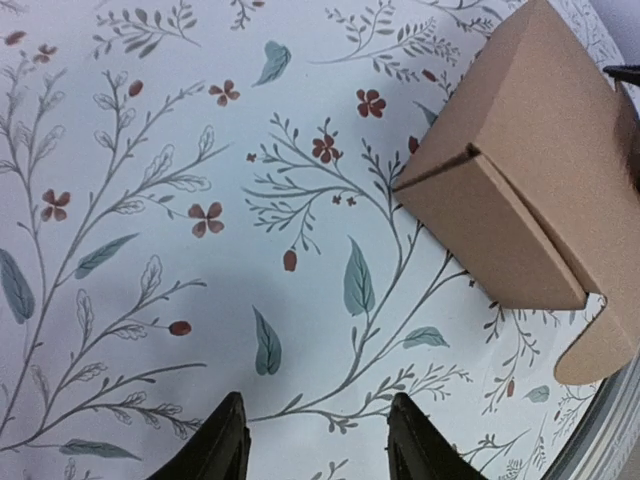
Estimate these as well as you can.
**Point <212, 365> and point <410, 61>: how much farther off is the second one (metres)?**
0.050 m.

**Give me the range from the camera to point <458, 55>. [metres]**
0.182 m.

**quick check: point <278, 211> or point <472, 371> closer to cam?**
Point <278, 211>.

**Is distance camera to point <484, 79> smaller than 0.09 m? Yes or no?**
No.

**Tell me how far into the scene point <153, 145> sits, measured from the camera. [metres]**
0.120 m.

**If you measured straight from point <410, 61> to point <484, 79> with a ruler, what would you get (metres)?**
0.048 m.

